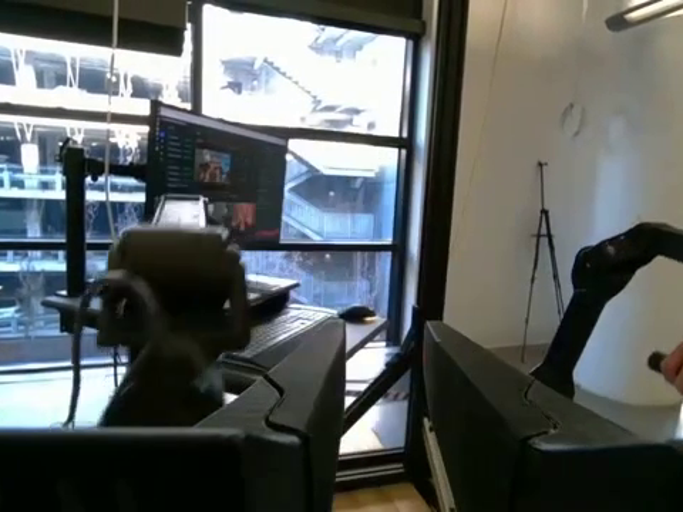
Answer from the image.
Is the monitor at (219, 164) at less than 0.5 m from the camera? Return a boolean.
False
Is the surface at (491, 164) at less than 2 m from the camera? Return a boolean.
False
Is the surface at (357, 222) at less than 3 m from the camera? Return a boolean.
False
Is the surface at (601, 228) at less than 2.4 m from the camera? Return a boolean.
False
